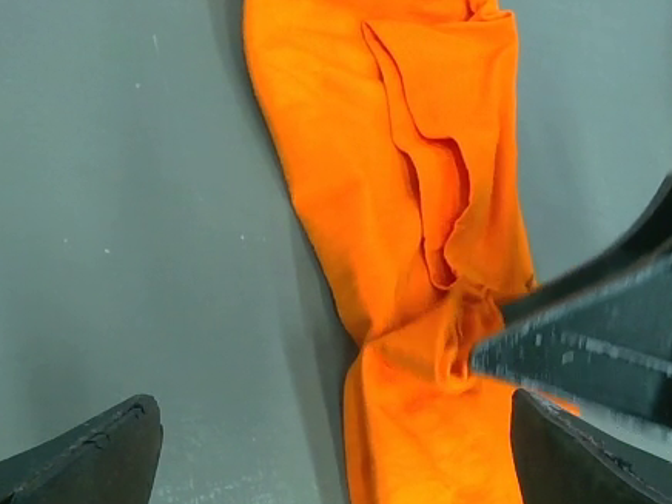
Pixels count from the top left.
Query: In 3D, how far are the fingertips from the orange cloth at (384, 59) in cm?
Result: 22 cm.
